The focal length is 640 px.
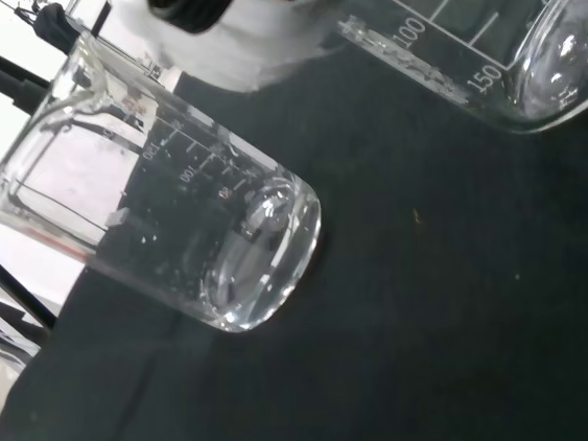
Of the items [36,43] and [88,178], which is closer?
[88,178]

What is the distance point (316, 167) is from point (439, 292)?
107 millimetres

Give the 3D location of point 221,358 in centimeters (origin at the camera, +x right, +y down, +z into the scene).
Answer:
(-2.6, 5.1, 23.5)

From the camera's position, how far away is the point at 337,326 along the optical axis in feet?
0.62

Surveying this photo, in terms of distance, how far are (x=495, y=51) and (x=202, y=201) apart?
0.10m

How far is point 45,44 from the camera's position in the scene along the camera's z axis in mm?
5108

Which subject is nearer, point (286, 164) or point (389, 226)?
point (389, 226)

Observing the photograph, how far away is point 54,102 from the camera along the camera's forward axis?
0.18 m

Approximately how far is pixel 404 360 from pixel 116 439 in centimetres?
16.2

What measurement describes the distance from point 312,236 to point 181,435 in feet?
0.28

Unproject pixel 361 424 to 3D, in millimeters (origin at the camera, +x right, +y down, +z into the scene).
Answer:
(17, 50, 158)

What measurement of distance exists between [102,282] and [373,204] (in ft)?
0.90

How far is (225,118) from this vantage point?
406 mm

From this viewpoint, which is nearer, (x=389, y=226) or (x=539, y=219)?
(x=539, y=219)

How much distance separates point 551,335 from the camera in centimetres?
12.8

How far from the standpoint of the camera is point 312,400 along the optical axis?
0.18 meters

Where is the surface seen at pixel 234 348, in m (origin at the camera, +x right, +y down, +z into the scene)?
(-0.021, 0.046, 0.231)

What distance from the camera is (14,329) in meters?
3.29

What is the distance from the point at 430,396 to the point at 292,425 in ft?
0.16

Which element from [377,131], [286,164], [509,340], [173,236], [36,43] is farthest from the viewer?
[36,43]

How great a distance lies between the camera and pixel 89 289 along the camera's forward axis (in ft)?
1.48

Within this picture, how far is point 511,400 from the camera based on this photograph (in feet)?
0.42

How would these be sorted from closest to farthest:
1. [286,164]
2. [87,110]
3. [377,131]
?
[87,110], [377,131], [286,164]
